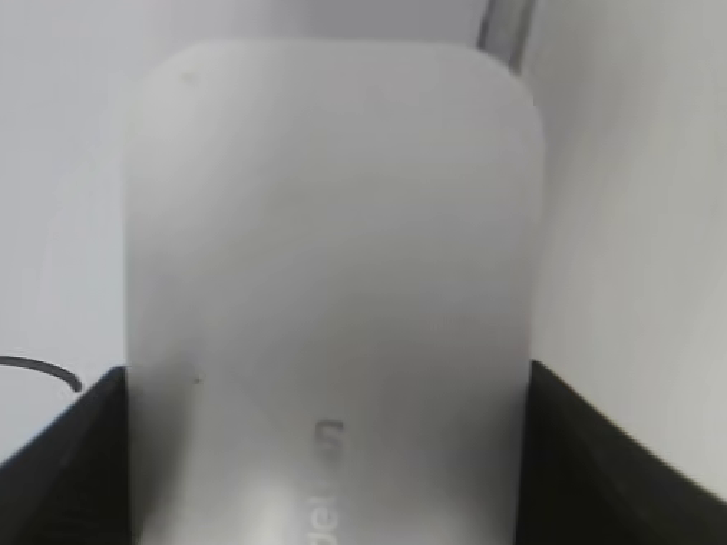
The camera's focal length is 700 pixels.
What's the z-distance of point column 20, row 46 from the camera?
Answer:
about 0.217 m
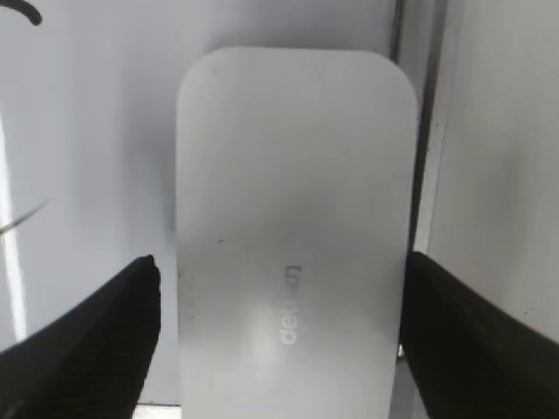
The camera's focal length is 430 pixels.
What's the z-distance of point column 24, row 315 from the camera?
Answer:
about 0.155 m
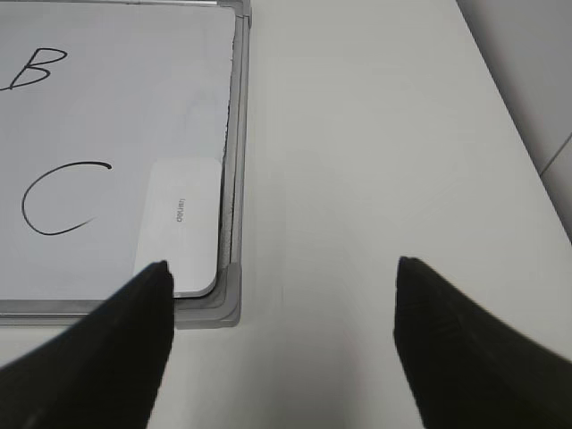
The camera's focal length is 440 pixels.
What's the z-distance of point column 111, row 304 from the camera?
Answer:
about 0.093 m
